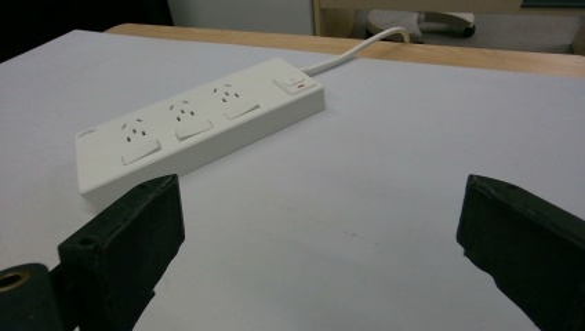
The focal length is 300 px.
Depth check: is the spot at pixel (117, 77) in front of the spot at pixel (196, 196) from the camera's point of view? (Y/N) N
Need the farther of the spot at pixel (331, 174) and the switch located at (295, 83) from the camera. The switch located at (295, 83)
how far away is the spot at pixel (217, 55) from the camera in this shot
I need it in mm. 405 mm
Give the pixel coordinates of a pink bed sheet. No pink bed sheet in view
